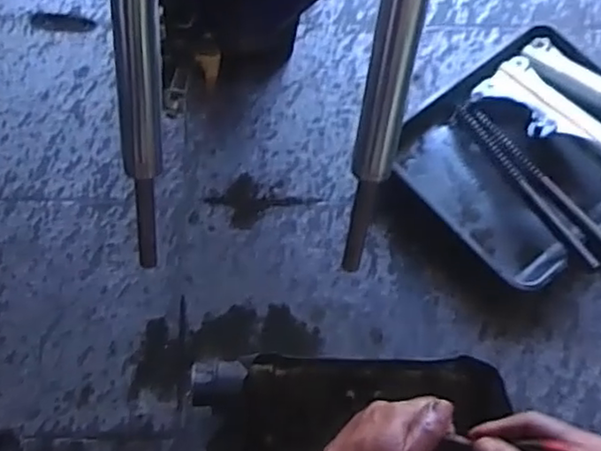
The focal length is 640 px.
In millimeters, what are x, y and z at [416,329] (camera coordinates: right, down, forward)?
(140, 127, 812)

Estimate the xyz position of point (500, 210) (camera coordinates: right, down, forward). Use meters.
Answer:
(0.263, -0.021, 0.894)

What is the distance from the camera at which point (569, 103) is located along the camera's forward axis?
0.904m

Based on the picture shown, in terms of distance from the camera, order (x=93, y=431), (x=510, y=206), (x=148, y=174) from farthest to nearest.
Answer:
(x=510, y=206)
(x=93, y=431)
(x=148, y=174)

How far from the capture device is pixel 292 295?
2.629 feet

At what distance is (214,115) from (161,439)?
1.416 ft

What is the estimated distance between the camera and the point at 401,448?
0.503m

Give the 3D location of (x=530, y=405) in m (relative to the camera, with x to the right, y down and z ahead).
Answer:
(0.266, 0.211, 0.792)

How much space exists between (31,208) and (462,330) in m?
0.568

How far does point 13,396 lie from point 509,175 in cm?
68.7

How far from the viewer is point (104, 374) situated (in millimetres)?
729

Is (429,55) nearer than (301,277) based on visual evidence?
No

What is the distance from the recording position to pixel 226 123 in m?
0.883

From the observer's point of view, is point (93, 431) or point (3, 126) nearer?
point (93, 431)

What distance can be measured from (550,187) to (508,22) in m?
0.303

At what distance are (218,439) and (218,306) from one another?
17.7 cm

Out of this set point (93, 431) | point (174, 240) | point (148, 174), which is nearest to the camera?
point (148, 174)

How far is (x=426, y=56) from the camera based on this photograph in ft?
3.175

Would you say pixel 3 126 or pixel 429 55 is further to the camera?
pixel 429 55

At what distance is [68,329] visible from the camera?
0.746m

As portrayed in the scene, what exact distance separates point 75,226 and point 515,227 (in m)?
0.579

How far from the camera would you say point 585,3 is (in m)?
1.051

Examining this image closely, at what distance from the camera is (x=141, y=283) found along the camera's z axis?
0.782 m
